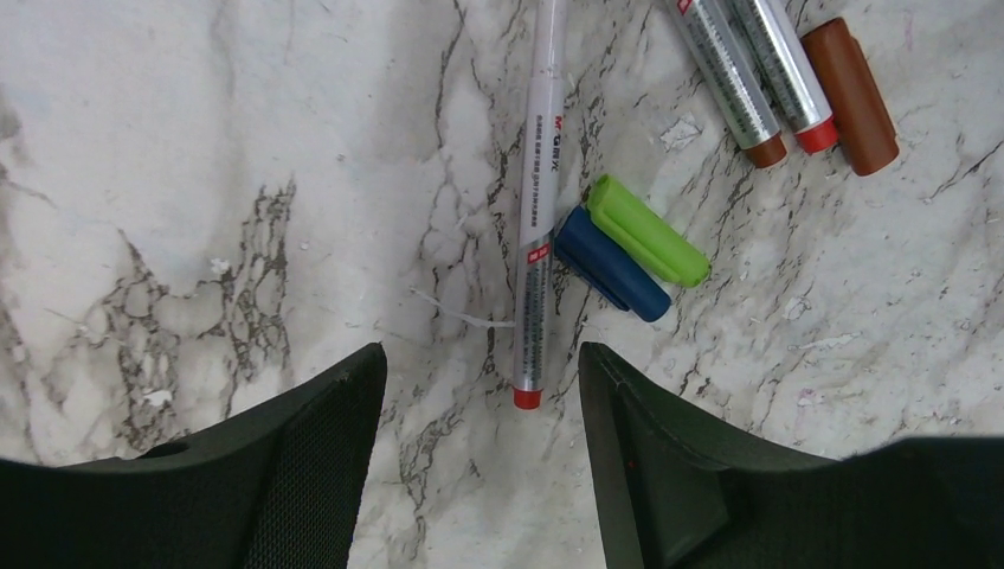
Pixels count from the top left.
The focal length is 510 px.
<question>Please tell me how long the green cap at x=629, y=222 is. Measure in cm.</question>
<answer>4.2 centimetres</answer>
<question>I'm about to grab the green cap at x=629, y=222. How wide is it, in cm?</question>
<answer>1.3 centimetres</answer>
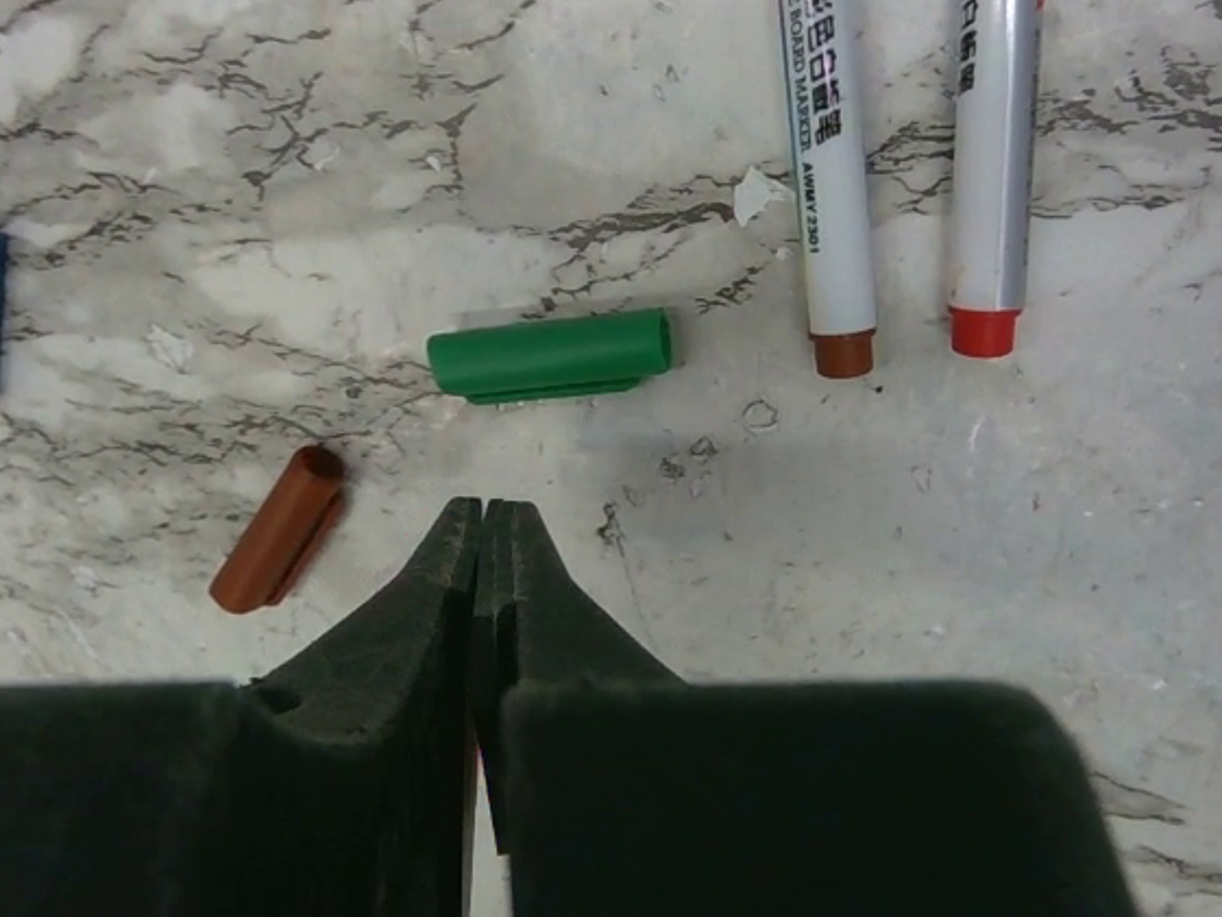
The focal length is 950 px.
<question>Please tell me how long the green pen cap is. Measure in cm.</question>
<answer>4.2 centimetres</answer>
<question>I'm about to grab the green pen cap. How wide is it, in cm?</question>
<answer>1.4 centimetres</answer>
